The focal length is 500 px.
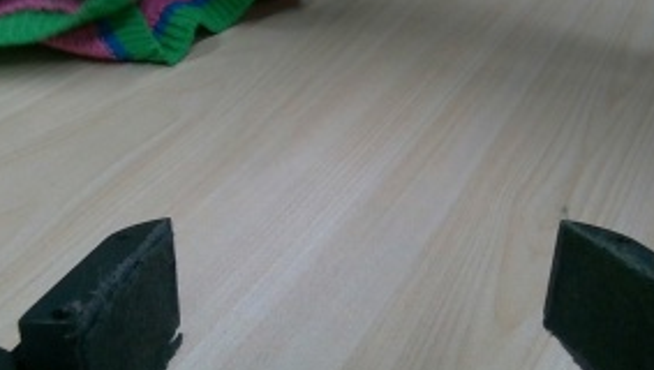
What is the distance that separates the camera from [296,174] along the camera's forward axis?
0.208 metres

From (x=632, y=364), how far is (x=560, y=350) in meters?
0.096

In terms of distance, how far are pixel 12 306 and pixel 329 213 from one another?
11.3 centimetres

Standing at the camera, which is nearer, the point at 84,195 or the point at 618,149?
the point at 84,195

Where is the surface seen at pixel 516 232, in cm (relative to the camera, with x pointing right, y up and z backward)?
(7.3, -1.9, -19.4)

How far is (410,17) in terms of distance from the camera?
0.306 metres

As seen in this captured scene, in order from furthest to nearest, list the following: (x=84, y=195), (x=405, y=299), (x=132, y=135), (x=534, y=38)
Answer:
1. (x=534, y=38)
2. (x=132, y=135)
3. (x=84, y=195)
4. (x=405, y=299)

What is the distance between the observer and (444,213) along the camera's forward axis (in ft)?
0.651

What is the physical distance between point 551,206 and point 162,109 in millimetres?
174

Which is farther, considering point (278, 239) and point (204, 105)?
point (204, 105)

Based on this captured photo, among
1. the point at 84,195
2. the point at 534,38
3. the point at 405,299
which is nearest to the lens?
the point at 405,299

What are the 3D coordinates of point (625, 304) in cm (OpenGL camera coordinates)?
(4.4, -1.8, -7.4)

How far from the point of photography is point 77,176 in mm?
199

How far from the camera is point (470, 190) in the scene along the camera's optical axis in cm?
20.8

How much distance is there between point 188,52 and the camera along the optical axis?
0.265 m

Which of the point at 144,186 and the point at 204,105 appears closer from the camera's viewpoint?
the point at 144,186

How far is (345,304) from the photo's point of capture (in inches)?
6.57

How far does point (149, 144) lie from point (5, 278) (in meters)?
0.077

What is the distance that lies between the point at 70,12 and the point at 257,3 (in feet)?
0.352

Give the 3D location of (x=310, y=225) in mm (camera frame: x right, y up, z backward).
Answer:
(-6, -16, -189)

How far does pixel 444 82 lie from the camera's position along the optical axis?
26.2 centimetres

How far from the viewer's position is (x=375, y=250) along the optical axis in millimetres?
183

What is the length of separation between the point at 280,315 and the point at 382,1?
0.226 meters
